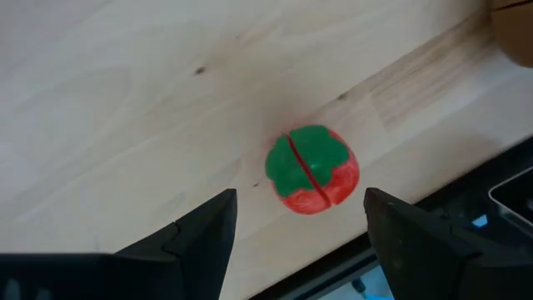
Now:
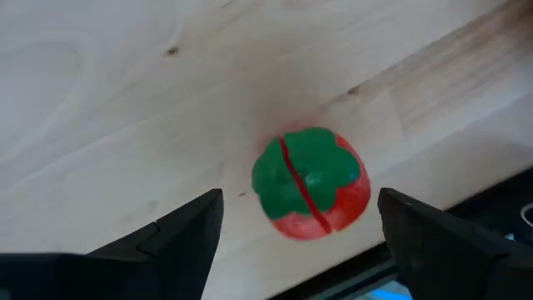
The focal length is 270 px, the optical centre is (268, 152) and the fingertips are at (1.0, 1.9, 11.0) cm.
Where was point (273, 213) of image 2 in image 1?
[284, 191]
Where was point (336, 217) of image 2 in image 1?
[334, 193]
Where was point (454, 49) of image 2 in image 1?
[419, 62]
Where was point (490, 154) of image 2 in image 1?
[460, 145]
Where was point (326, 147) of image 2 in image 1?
[322, 139]
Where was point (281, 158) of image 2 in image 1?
[289, 148]
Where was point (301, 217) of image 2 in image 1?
[307, 192]
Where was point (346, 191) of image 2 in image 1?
[340, 171]
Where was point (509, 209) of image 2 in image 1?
[480, 191]
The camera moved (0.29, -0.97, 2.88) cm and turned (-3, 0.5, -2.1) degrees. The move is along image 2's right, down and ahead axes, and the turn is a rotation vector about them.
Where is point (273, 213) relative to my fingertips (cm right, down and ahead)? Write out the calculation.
Match in image 1: (284, 191)
Lens distortion: small
Without the rotation = (284, 191) rotated by (3, -0.5, 2.1) degrees = (280, 177)
Parallax in y = 177 − 213 = -36 px
Pixels from centre = 177 − 152 = 25 px
Depth = (focal length × move down − pixels from centre × move ahead) ÷ parallax = (270 × (-0.97) − 25 × 2.88) ÷ (-36) = (-261.9 − 72) ÷ (-36) = -333.9 ÷ (-36) = 9.3 cm
Right of the camera = (x − centre x) × depth ÷ focal length = (273 − 268) × 9.3 ÷ 270 = 0.2 cm
Down from the camera = (y − centre y) × depth ÷ focal length = (213 − 152) × 9.3 ÷ 270 = 2.1 cm
Offset = (right, down, depth) − fingertips = (0.2, 2.1, 9.3) − (1.0, 1.9, 11.0) = (-0.8, 0.2, -1.7) cm
Between the fingers? yes
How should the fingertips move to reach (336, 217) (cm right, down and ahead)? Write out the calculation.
Match in image 1: (334, 193)
Lens distortion: small
Without the rotation = (334, 193) rotated by (3, -0.5, 2.1) degrees = (330, 181)
Parallax in y = 181 − 217 = -36 px
Pixels from centre = 181 − 152 = 29 px
Depth = (focal length × move down − pixels from centre × move ahead) ÷ parallax = (270 × (-0.97) − 29 × 2.88) ÷ (-36) = (-261.9 − 83.52) ÷ (-36) = -345.42 ÷ (-36) = 9.6 cm
Right of the camera = (x − centre x) × depth ÷ focal length = (336 − 268) × 9.6 ÷ 270 = 2.4 cm
Down from the camera = (y − centre y) × depth ÷ focal length = (217 − 152) × 9.6 ÷ 270 = 2.3 cm
Offset = (right, down, depth) − fingertips = (2.4, 2.3, 9.6) − (1.0, 1.9, 11.0) = (1.4, 0.4, -1.4) cm
Between the fingers? yes
